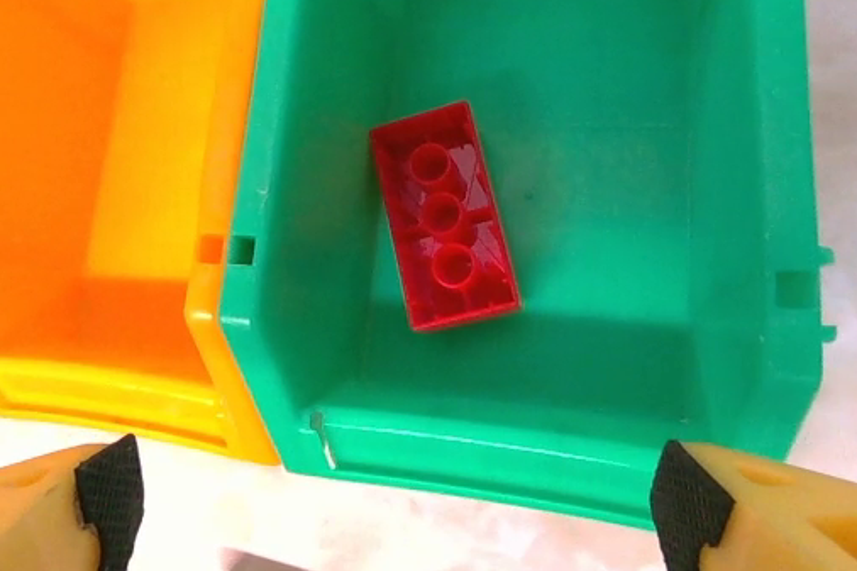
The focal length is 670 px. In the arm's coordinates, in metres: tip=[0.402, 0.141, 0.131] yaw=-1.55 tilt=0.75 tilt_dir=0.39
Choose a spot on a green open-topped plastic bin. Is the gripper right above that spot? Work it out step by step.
Green open-topped plastic bin: at (525, 465)
Spot straight below the gripper: (492, 439)
Offset right in the picture ~ 0.007 m
Offset up in the picture ~ -0.007 m
Picture right, in the arm's axes = (cos(yaw), sin(yaw)) = (cos(-1.55), sin(-1.55)) = (0.021, -1.000)
Picture up, in the arm's axes = (-sin(yaw), cos(yaw)) = (1.000, 0.021)
Move = offset right * picture right + offset up * picture up = 0.007 * (0.021, -1.000) + (-0.007) * (1.000, 0.021) = (-0.007, -0.007) m
Target = tip + move = (0.402, 0.141) + (-0.007, -0.007) = (0.395, 0.134) m
Distance to move = sqrt((-0.007)**2 + (-0.007)**2) = 0.010 m
Lined up (within 0.02 m)? 0.010 < 0.02, so yes
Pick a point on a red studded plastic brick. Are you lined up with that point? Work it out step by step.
Red studded plastic brick: at (444, 238)
Spot straight below the gripper: (492, 439)
Offset right in the picture ~ -0.016 m
Offset up in the picture ~ 0.055 m
Picture right, in the arm's axes = (cos(yaw), sin(yaw)) = (cos(-1.55), sin(-1.55)) = (0.021, -1.000)
Picture up, in the arm's axes = (-sin(yaw), cos(yaw)) = (1.000, 0.021)
Move = offset right * picture right + offset up * picture up = -0.016 * (0.021, -1.000) + 0.055 * (1.000, 0.021) = (0.055, 0.017) m
Target = tip + move = (0.402, 0.141) + (0.055, 0.017) = (0.457, 0.158) m
Distance to move = sqrt(0.055**2 + 0.017**2) = 0.058 m
Lined up (within 0.02 m)? 0.058 >= 0.02, so no
